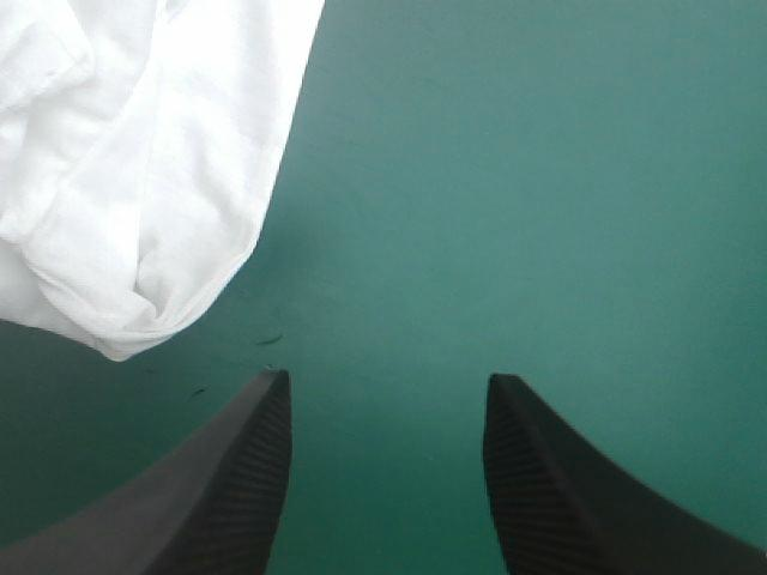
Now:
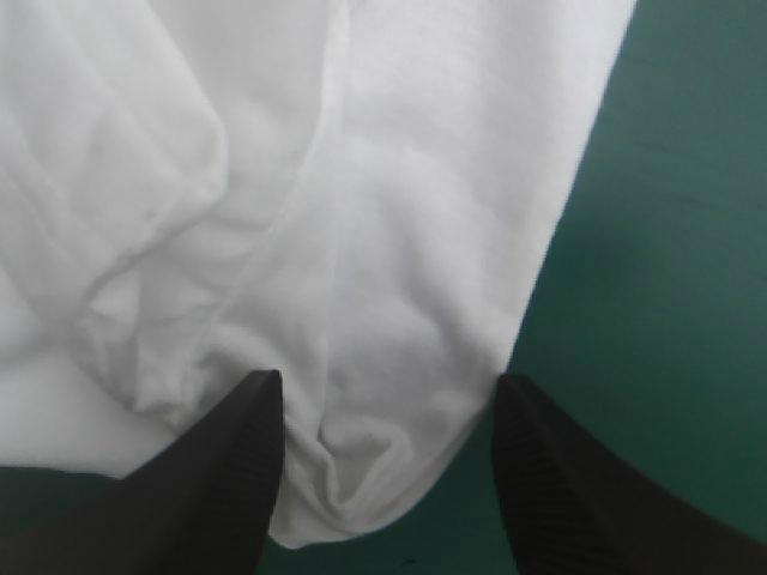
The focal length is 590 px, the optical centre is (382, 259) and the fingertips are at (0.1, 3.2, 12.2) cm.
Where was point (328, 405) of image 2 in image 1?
[142, 258]
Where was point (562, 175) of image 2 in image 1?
[287, 119]
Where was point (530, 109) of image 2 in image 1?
[268, 82]
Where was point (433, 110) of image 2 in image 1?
[217, 80]
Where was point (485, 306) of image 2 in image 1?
[246, 194]
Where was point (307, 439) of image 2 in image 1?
[126, 282]
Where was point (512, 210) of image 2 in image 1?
[259, 138]
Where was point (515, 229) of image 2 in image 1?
[262, 149]
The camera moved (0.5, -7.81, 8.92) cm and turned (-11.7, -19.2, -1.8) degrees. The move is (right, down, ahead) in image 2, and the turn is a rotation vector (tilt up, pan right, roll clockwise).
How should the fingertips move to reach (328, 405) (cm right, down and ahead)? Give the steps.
In image 1: (142, 258)
Lens distortion: small
Corrected for the turn = (142, 258) rotated by (11.7, 19.2, 1.8) degrees = (352, 135)
Shift in y = 135 - 405 = -270 px
Pixels from centre = 135 - 259 = -124 px
Depth = (focal length × move down - pixels from centre × move ahead) / shift = (590 × (-7.81) - (-124) × 8.92) / (-270) = (-4607.9 - (-1106.08)) / (-270) = -3501.82 / (-270) = 13.0 cm
Right of the camera = (x - centre x) × depth / focal length = (328 - 382) × 13.0 / 590 = -1.2 cm
Down from the camera = (y - centre y) × depth / focal length = (405 - 259) × 13.0 / 590 = 3.2 cm
Offset = (right, down, depth) - fingertips = (-1.2, 3.2, 13.0) - (0.1, 3.2, 12.2) = (-1.3, 0.0, 0.8) cm
Between the fingers? maybe
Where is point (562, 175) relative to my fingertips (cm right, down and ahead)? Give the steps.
In image 1: (287, 119)
Lens distortion: small
Corrected for the turn = (287, 119) rotated by (11.7, 19.2, 1.8) degrees = (495, -19)
Shift in y = -19 - 175 = -194 px
Pixels from centre = -19 - 259 = -278 px
Depth = (focal length × move down - pixels from centre × move ahead) / shift = (590 × (-7.81) - (-278) × 8.92) / (-194) = (-4607.9 - (-2479.76)) / (-194) = -2128.14 / (-194) = 11.0 cm
Right of the camera = (x - centre x) × depth / focal length = (562 - 382) × 11.0 / 590 = 3.4 cm
Down from the camera = (y - centre y) × depth / focal length = (175 - 259) × 11.0 / 590 = -1.6 cm
Offset = (right, down, depth) - fingertips = (3.4, -1.6, 11.0) - (0.1, 3.2, 12.2) = (3.3, -4.8, -1.2) cm
Between the fingers? no
